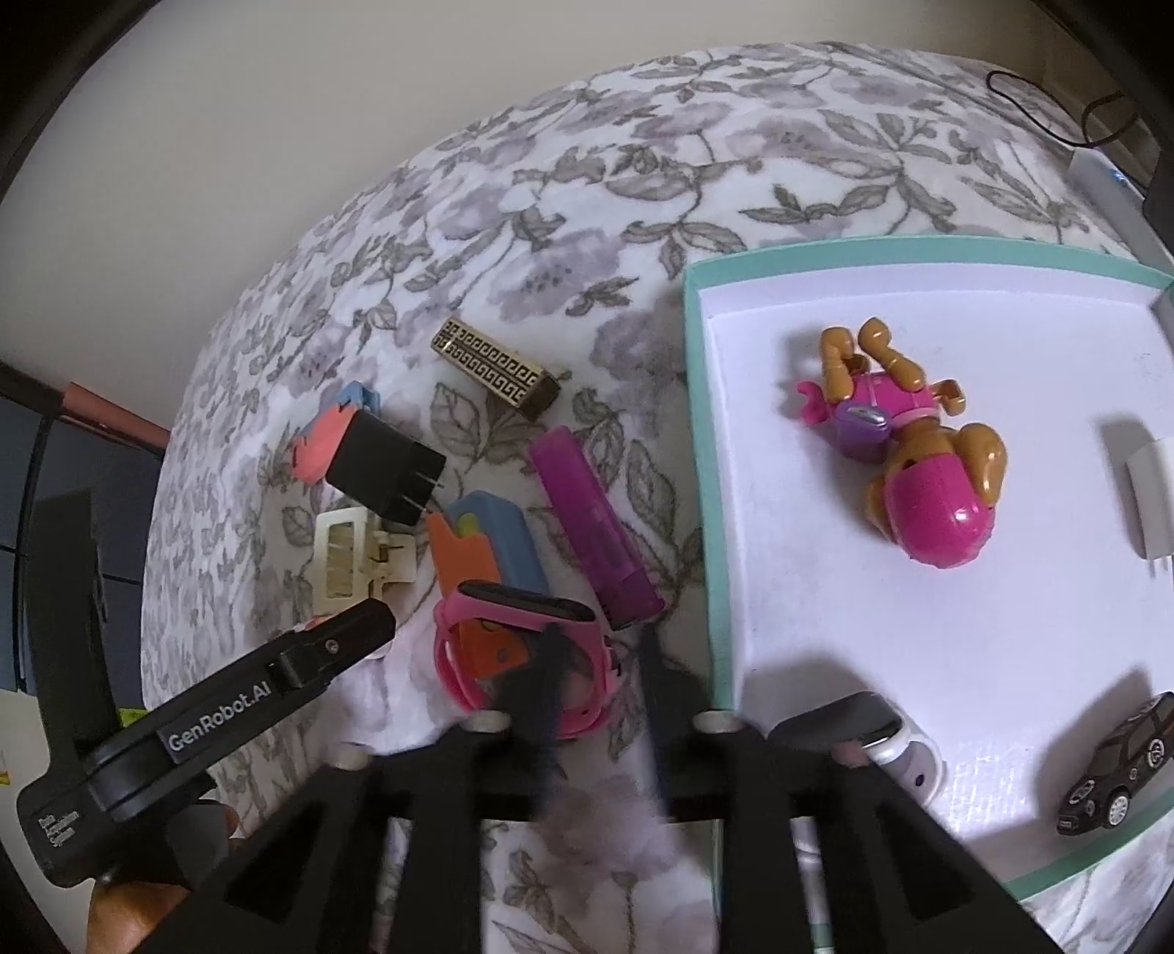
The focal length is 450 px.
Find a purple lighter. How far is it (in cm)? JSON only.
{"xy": [609, 561], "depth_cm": 15.7}
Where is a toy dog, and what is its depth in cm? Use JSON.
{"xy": [935, 494], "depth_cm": 9.1}
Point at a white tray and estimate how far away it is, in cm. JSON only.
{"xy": [792, 647], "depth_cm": 13.1}
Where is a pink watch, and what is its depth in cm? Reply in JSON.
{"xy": [507, 610], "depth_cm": 12.6}
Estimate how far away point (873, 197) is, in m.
0.149
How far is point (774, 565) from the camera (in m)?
0.139
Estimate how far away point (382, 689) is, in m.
0.196
